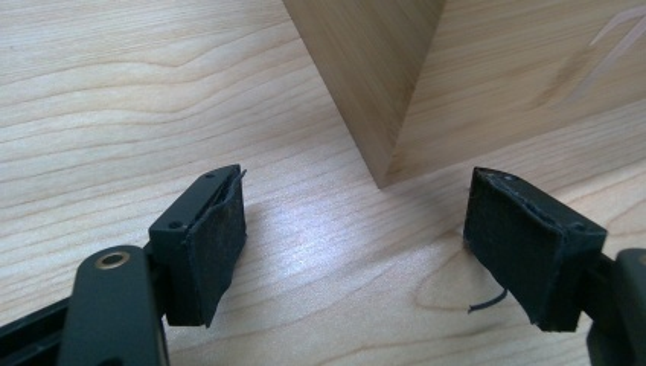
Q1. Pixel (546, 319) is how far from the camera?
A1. About 6.6cm.

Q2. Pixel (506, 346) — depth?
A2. Approximately 9.0cm.

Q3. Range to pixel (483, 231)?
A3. The camera is 8.4cm from pixel (483, 231).

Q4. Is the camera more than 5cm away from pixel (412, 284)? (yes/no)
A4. Yes

